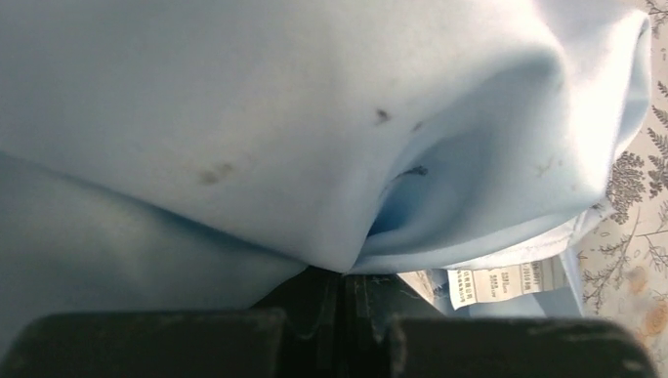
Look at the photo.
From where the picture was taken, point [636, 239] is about 11.9 in away.
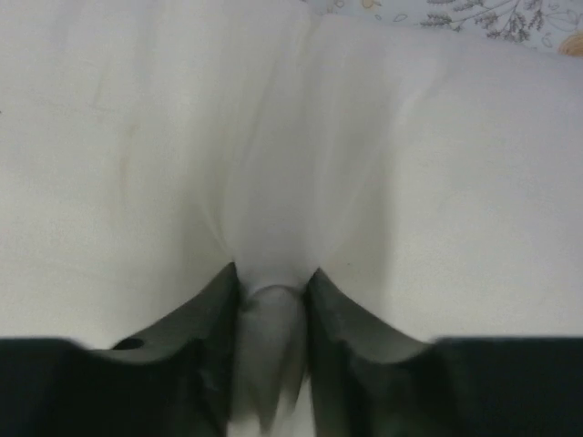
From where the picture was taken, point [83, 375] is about 1.3 in away.
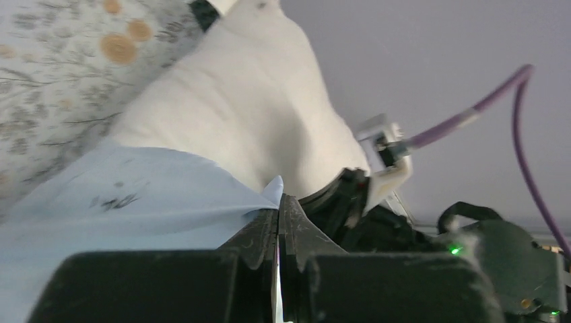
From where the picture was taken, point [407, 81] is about 21.6 in away.
